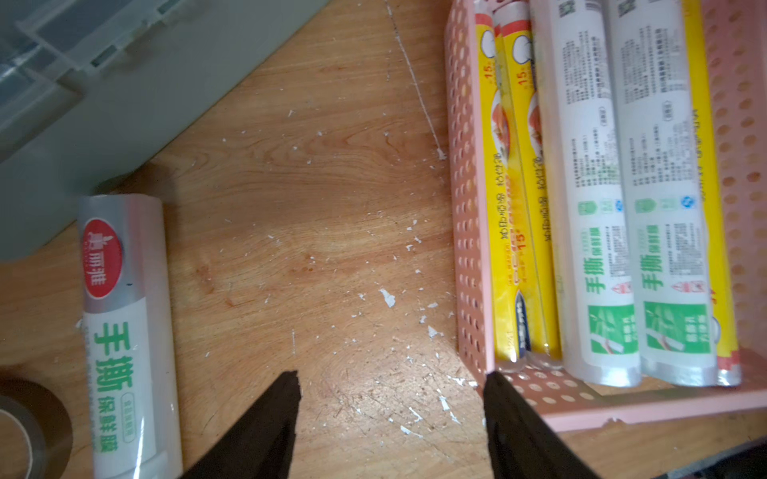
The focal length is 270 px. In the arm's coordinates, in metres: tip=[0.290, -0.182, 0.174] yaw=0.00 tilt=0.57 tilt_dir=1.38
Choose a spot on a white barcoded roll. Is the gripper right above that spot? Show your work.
White barcoded roll: pixel (595, 298)
Where the gripper would land: (366, 305)
Gap right in the image: about 0.158 m
Gap up in the image: about 0.015 m
Image right, in the arm's axes = (cos(yaw), sin(yaw)) = (cos(0.00), sin(0.00)) = (1.000, 0.000)
Image up, in the arm's axes = (-sin(yaw), cos(yaw)) = (0.000, 1.000)
Move = gap right * image right + gap up * image up = 0.158 * (1.000, 0.000) + 0.015 * (0.000, 1.000) = (0.158, 0.015) m
Goal = tip + move = (0.290, -0.182) + (0.158, 0.015) = (0.448, -0.167) m
Distance to move = sqrt(0.158^2 + 0.015^2) = 0.159 m
Lined up (within 0.02 m)? 0.159 >= 0.02, so no
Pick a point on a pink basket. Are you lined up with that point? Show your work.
Pink basket: pixel (571, 406)
Where the gripper would land: (366, 305)
Gap right in the image: about 0.140 m
Gap up in the image: about -0.056 m
Image right, in the arm's axes = (cos(yaw), sin(yaw)) = (cos(0.00), sin(0.00)) = (1.000, 0.000)
Image up, in the arm's axes = (-sin(yaw), cos(yaw)) = (0.000, 1.000)
Move = gap right * image right + gap up * image up = 0.140 * (1.000, 0.000) + (-0.056) * (0.000, 1.000) = (0.140, -0.056) m
Goal = tip + move = (0.290, -0.182) + (0.140, -0.056) = (0.430, -0.238) m
Distance to move = sqrt(0.140^2 + (-0.056)^2) = 0.151 m
Lined up (within 0.02 m)? 0.151 >= 0.02, so no
